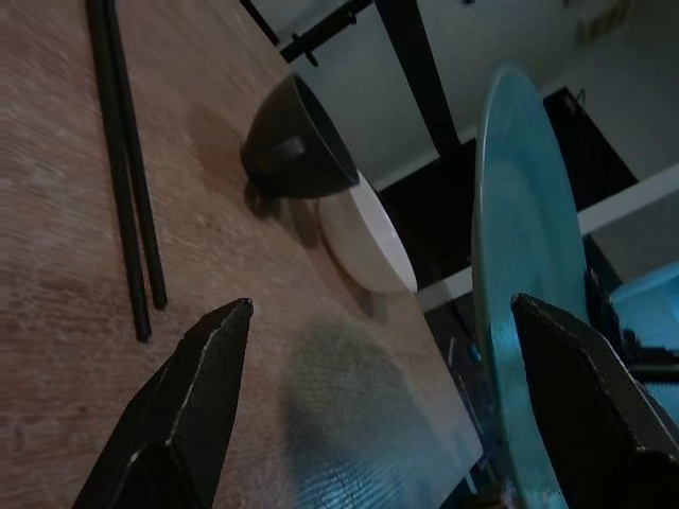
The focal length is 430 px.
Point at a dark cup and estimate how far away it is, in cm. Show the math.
Location: (295, 156)
Edges: (263, 101), (316, 196)
Apparent size = √((316 - 263)² + (196 - 101)²) = 109 px
Physical size ≈ 7.7 cm
Depth = focal length · physical size / apparent size = 430 · 7.7 / 109 = 30.4 cm
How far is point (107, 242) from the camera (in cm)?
15.5
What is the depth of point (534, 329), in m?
0.10
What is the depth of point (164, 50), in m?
0.29
